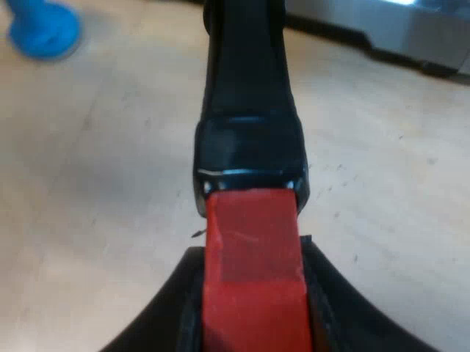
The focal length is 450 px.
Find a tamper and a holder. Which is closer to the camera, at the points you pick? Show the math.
Tamper: at (45, 30), depth ~ 30.8 cm
Holder: at (250, 88), depth ~ 11.8 cm
Depths: 11.8 < 30.8
Closer: holder
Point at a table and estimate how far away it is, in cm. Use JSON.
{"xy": [95, 206], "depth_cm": 28.5}
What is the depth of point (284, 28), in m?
0.337
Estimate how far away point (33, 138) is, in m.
0.307
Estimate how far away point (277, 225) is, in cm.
9.6
